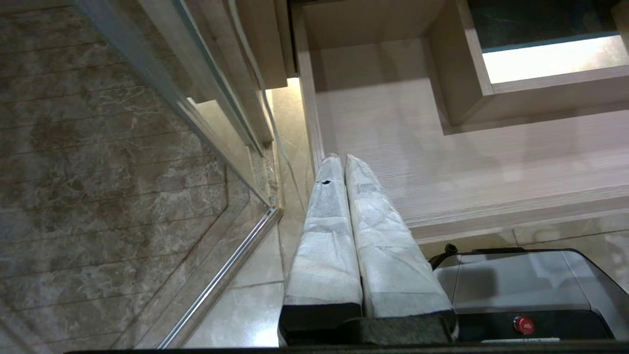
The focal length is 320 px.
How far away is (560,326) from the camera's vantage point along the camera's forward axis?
44.1 cm

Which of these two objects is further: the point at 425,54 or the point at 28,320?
the point at 28,320

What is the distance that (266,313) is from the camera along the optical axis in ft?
2.073

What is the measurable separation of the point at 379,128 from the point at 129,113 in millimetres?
572

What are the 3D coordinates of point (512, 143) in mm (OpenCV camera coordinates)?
(311, -59, 500)

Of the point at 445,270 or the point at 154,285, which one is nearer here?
the point at 445,270

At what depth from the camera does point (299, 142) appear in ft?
2.377

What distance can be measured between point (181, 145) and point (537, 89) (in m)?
0.658

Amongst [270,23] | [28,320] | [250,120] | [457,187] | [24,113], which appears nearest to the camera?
[270,23]

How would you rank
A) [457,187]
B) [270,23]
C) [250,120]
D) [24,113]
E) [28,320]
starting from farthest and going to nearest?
[24,113], [28,320], [250,120], [457,187], [270,23]

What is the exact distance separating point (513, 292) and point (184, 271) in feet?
1.879

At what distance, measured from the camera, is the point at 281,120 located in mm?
740

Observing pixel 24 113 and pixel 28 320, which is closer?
pixel 28 320

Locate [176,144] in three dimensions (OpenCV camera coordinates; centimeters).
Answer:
(-30.6, -8.2, 70.9)

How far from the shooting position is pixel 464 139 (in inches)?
19.68

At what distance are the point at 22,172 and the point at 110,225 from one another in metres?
0.242

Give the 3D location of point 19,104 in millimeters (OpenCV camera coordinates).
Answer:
(-678, -175, 738)

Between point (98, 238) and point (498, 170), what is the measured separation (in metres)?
0.754

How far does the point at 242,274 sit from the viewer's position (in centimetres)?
65.0

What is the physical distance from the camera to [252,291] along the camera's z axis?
25.28 inches

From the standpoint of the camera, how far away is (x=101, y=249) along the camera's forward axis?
64.5 cm

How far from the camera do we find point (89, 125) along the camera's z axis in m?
0.721

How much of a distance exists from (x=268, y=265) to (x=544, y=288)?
46.9 centimetres
